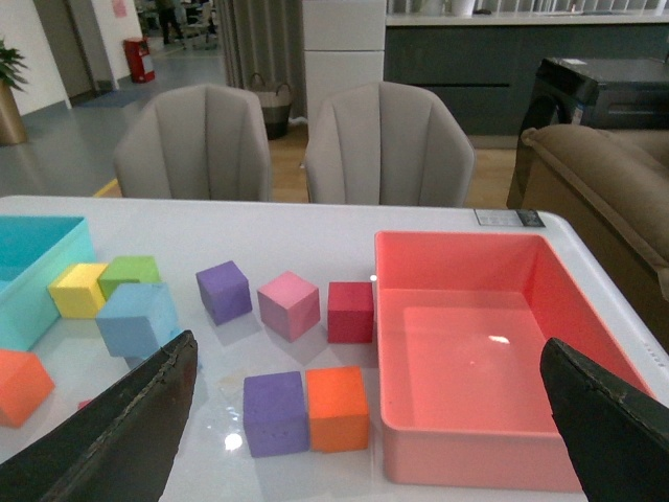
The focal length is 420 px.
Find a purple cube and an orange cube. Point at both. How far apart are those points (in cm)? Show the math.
Purple cube: pixel (274, 411), depth ≈ 40.5 cm
Orange cube: pixel (337, 405), depth ≈ 41.0 cm
Difference in the image plane ≈ 6.1 cm
Depth difference = 41.0 − 40.5 = 0.5 cm
Total distance = √(difference in the image plane² + depth difference²) = √(6.1² + 0.5²) = 6.1 cm
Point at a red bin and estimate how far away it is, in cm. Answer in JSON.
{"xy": [475, 460], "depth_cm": 37.0}
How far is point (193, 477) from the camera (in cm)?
41.5
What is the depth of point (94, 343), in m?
0.56
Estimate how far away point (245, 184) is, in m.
1.16
